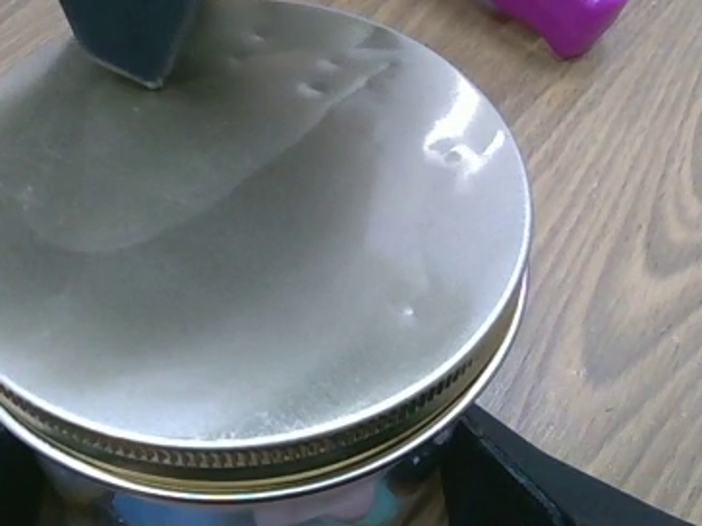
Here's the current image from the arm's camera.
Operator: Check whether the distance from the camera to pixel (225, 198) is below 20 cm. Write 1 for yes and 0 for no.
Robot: 1
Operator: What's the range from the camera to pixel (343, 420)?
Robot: 8.1 cm
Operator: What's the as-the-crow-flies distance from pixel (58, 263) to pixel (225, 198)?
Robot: 2.3 cm
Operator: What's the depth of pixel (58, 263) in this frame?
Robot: 9.1 cm
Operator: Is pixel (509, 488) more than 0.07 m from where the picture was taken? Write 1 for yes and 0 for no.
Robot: 1
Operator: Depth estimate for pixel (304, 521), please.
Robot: 10.5 cm
